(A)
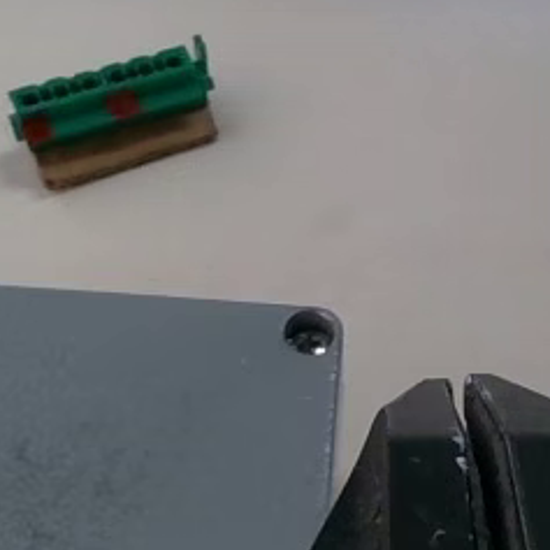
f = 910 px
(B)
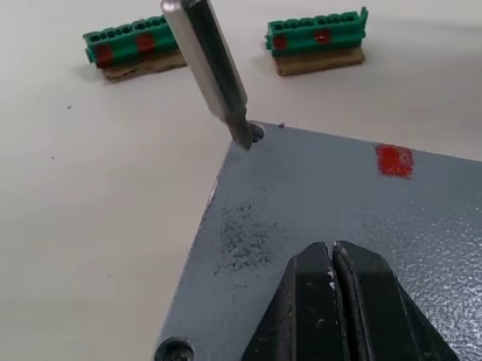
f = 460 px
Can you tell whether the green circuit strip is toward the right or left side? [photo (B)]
Right.
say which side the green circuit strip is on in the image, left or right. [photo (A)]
Left.
